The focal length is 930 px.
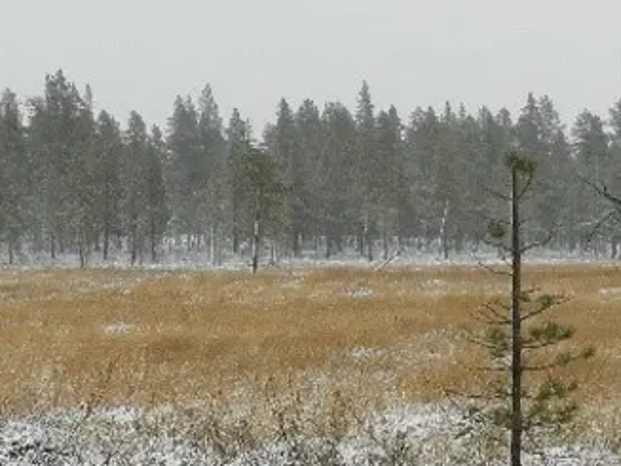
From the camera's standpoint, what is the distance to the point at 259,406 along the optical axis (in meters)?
14.0

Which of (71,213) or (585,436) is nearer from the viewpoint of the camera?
(585,436)

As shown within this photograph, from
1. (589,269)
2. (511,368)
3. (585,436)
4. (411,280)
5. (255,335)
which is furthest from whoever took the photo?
(589,269)

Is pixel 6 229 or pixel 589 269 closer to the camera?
pixel 589 269

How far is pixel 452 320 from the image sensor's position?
971 inches

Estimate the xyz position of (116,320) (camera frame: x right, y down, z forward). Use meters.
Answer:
(-5.16, 2.33, 24.52)

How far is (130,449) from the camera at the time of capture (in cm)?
1177

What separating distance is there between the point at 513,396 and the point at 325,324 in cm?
1450

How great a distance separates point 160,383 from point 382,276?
1222 inches

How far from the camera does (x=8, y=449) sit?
11.7 metres

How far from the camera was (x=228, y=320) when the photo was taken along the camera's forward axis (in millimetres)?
24136

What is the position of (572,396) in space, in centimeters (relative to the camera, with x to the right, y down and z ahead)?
(386, 249, 1483)

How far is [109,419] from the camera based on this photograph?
43.1ft

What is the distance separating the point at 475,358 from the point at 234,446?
26.1 feet

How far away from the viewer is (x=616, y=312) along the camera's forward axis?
87.6 ft

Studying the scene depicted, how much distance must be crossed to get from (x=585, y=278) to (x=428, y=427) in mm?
33534

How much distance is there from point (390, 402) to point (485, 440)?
9.83ft

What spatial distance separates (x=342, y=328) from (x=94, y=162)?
54.4 m

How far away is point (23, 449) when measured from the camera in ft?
38.7

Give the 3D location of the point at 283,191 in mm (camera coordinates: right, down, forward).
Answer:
(-1930, -2802, 64920)

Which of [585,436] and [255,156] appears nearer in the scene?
[585,436]

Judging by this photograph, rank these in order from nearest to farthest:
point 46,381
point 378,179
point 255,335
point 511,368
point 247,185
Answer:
point 511,368
point 46,381
point 255,335
point 247,185
point 378,179

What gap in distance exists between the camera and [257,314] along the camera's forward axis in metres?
25.3
